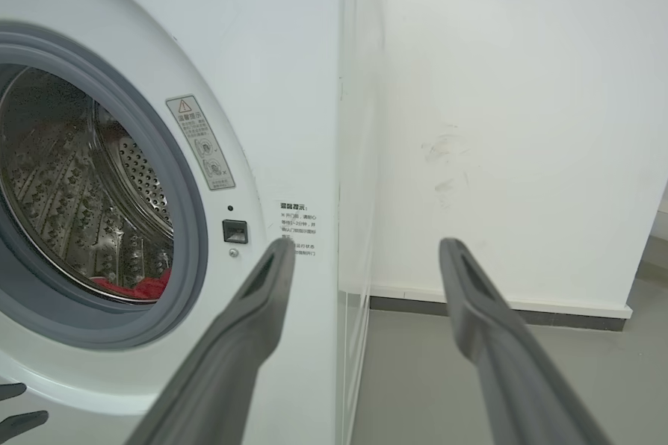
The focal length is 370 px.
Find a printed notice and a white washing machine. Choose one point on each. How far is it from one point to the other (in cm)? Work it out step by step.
Printed notice: pixel (188, 115), depth: about 30.6 cm
White washing machine: pixel (132, 104), depth: about 30.6 cm
Offset in the image plane: about 4.9 cm
Depth offset = 30.6 - 30.6 = 0.0 cm
Total distance = sqrt(offset in the image plane^2 + depth offset^2) = sqrt(4.9^2 + 0.0^2) = 4.9 cm
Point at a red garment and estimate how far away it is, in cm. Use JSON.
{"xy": [149, 289], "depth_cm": 56.3}
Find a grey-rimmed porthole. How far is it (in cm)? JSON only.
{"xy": [55, 188], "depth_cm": 65.0}
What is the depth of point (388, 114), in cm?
86.1
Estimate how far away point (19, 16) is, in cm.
29.1
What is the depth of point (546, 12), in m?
0.76
